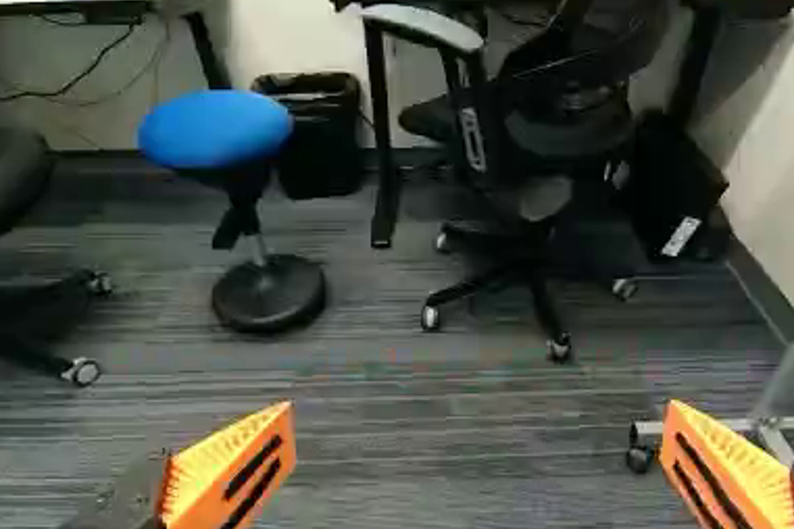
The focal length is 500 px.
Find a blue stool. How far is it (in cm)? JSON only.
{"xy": [221, 136], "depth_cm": 104.2}
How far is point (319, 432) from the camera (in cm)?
117.1
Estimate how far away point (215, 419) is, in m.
1.19
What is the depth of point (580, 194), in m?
2.04
